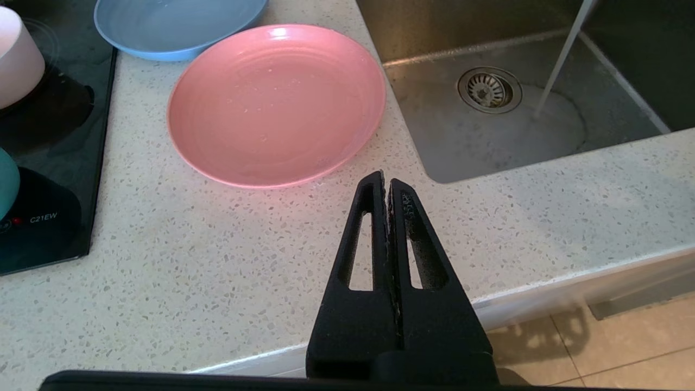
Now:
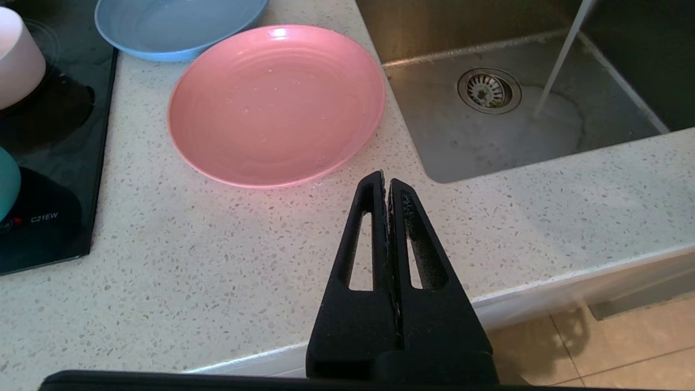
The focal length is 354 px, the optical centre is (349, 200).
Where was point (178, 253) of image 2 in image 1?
[177, 254]
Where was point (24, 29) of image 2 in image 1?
[23, 28]
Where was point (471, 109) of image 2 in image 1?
[471, 109]
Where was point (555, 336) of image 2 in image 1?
[555, 336]
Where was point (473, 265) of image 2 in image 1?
[474, 265]
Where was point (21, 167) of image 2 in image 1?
[20, 167]
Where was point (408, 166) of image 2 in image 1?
[408, 166]
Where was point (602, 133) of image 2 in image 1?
[603, 133]
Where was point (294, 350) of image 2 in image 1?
[293, 351]
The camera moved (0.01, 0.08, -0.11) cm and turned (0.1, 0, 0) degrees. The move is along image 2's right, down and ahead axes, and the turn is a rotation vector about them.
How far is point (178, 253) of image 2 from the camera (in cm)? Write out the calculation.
In image 1: (177, 254)
Lens distortion: small
With the camera's turn undone = (177, 254) rotated by (-0.1, 0, 0) degrees = (177, 255)
Shift in y = 255 - 253 = 2 px, too small to triangulate
Estimated depth ≈ 29.1 cm
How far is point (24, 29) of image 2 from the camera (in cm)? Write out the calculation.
In image 1: (23, 28)
Lens distortion: small
With the camera's turn undone = (23, 28) rotated by (-0.1, 0, 0) degrees = (23, 29)
Shift in x = 23 - 24 = -1 px, too small to triangulate
Estimated depth ≈ 37.7 cm
